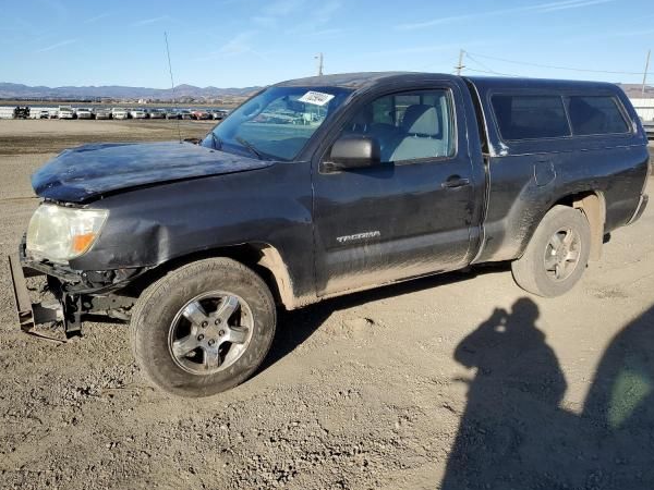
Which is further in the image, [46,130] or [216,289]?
[46,130]

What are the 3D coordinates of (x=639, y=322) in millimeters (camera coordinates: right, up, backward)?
(2615, -653, -4066)

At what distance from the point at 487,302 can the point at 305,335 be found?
5.83ft

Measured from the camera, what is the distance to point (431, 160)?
3.60m

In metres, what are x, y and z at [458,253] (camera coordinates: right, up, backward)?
(1.05, -0.07, -3.89)

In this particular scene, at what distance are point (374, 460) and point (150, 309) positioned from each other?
1.48m

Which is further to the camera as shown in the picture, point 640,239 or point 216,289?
point 640,239

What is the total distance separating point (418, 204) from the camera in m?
3.52

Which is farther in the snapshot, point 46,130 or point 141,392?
point 46,130

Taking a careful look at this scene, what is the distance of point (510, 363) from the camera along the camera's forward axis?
11.3 feet

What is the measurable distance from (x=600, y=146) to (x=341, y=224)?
9.58ft

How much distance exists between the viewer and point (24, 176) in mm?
11028

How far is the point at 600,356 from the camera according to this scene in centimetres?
355

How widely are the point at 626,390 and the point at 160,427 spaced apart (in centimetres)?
290

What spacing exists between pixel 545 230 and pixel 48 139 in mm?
23523

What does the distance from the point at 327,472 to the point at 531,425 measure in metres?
1.22

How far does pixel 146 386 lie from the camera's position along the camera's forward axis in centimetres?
319

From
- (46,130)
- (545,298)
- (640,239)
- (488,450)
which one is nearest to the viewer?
(488,450)

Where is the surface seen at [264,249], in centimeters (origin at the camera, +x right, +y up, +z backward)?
(-40, -3, -312)

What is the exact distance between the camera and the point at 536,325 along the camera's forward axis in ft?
13.4

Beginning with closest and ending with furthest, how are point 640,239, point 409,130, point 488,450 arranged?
point 488,450 < point 409,130 < point 640,239

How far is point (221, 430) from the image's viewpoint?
277 centimetres

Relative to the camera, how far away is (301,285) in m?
3.23
